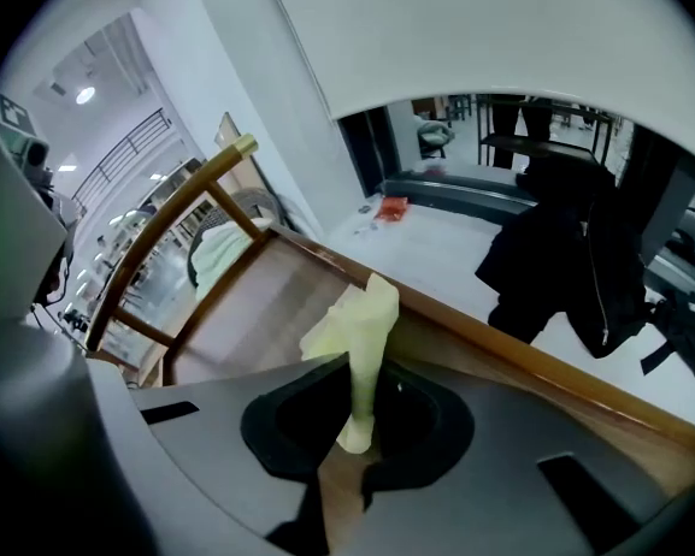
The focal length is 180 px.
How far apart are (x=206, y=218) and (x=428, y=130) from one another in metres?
1.372

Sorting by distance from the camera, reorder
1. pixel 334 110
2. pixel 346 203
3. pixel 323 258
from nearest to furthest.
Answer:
pixel 323 258
pixel 334 110
pixel 346 203

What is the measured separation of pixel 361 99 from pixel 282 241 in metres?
0.450

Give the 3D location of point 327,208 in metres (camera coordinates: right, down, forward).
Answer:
(-0.079, -0.260, 0.658)

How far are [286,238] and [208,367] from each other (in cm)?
18.8

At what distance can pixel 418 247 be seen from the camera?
1.663 ft

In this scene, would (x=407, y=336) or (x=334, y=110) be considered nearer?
(x=407, y=336)

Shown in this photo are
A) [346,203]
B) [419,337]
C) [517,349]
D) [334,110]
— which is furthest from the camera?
[346,203]

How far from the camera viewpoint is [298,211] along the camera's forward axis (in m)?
0.747

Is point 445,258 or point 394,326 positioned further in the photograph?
point 445,258

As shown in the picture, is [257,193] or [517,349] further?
[257,193]

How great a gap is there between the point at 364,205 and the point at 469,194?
0.417 metres

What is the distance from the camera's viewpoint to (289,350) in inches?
5.65

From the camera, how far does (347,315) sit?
0.396 ft

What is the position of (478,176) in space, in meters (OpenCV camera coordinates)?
(0.521, -0.404, 0.561)

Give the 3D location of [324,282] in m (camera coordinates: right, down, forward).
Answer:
(-0.021, 0.004, 0.168)

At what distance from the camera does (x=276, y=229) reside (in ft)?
0.811

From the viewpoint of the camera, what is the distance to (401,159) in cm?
75.9

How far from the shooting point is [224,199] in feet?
0.710

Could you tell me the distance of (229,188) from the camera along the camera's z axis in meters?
1.258

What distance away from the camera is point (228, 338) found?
18.7cm

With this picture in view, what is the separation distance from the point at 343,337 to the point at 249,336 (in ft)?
0.372

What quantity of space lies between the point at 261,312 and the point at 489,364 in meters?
0.198
